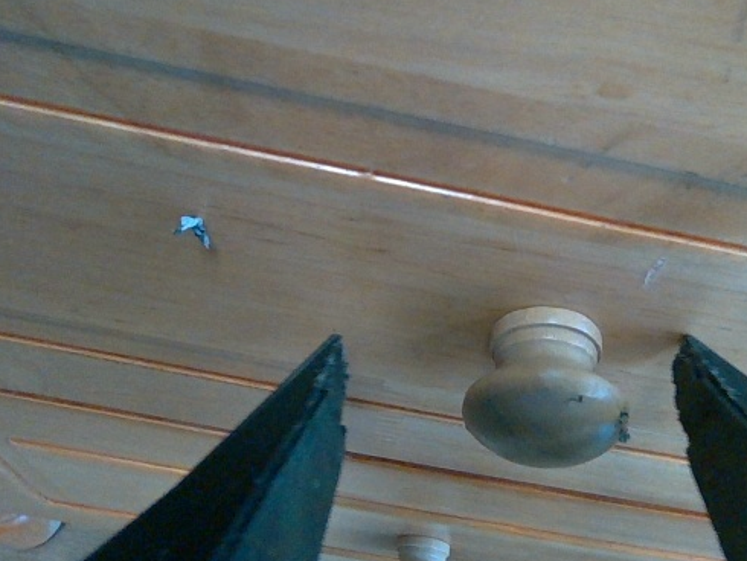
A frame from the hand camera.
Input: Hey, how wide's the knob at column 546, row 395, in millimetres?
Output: Approximately 22 millimetres
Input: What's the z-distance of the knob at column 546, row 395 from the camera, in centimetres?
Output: Approximately 8.7 centimetres
